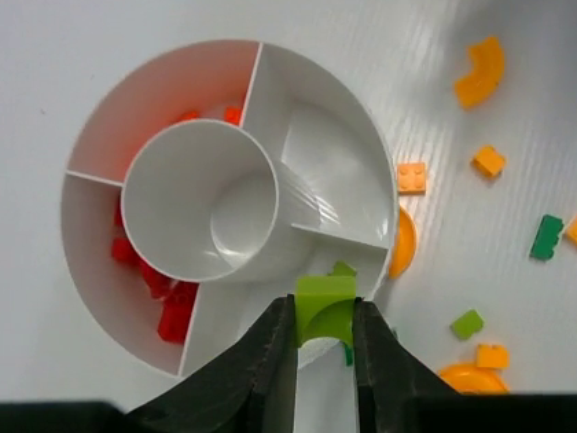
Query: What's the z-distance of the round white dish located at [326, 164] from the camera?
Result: Roughly 0.304 m.
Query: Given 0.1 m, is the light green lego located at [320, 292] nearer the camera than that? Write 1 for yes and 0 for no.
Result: 0
